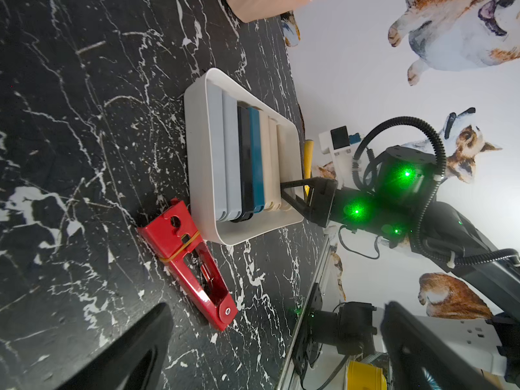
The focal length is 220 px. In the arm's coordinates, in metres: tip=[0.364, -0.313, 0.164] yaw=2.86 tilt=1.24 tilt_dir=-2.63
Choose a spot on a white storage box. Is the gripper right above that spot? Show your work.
White storage box: pixel (212, 228)
Spot straight below the gripper: (94, 290)
Offset right in the picture ≈ 0.075 m
Offset up in the picture ≈ 0.048 m
Picture right, in the arm's axes = (cos(yaw), sin(yaw)) = (cos(2.86), sin(2.86)) = (-0.961, 0.278)
Picture up, in the arm's axes = (-sin(yaw), cos(yaw)) = (-0.278, -0.961)
Move = offset right · picture right + offset up · picture up = 0.075 · (-0.961, 0.278) + 0.048 · (-0.278, -0.961) = (-0.085, -0.025) m
Goal = tip + move = (0.364, -0.313) + (-0.085, -0.025) = (0.279, -0.338) m
Length of the move = √((-0.085)² + (-0.025)²) = 0.089 m
Lined up (within 0.02 m)? 0.089 ≥ 0.02, so no
